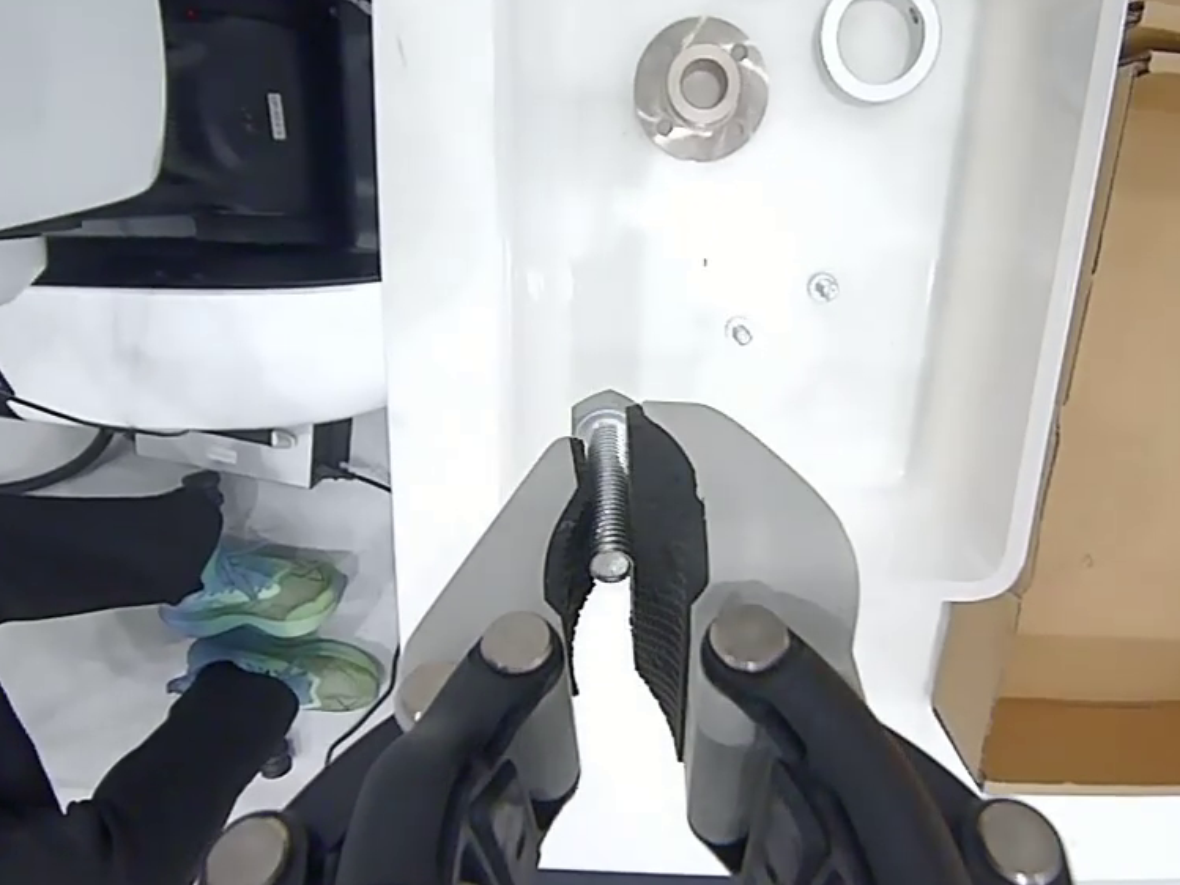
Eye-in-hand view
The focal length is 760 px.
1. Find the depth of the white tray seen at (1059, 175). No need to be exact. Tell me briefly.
25 centimetres or so.
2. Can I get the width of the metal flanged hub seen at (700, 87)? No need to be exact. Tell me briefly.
About 6 centimetres, judging by the image.
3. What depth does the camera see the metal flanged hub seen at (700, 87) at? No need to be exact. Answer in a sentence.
It's about 30 centimetres away.
